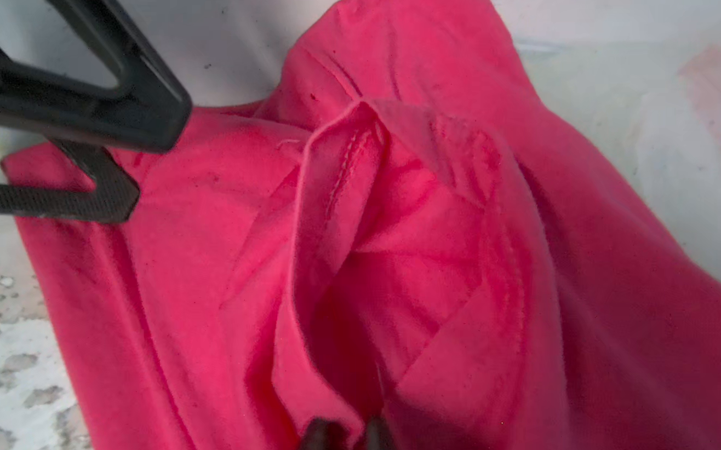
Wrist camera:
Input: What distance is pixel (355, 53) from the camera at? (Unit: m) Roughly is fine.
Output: About 0.16 meters
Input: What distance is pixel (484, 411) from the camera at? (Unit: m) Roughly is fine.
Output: About 0.11 meters
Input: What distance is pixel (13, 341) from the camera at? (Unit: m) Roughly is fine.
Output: About 0.13 meters
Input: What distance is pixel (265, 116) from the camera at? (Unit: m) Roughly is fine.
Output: About 0.15 meters
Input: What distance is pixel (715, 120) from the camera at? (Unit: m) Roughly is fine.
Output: About 0.18 meters
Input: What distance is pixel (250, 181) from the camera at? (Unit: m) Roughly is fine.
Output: About 0.14 meters
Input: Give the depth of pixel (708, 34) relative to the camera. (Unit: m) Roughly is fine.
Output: About 0.20 meters
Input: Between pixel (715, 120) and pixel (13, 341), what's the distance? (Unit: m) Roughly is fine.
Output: About 0.30 meters
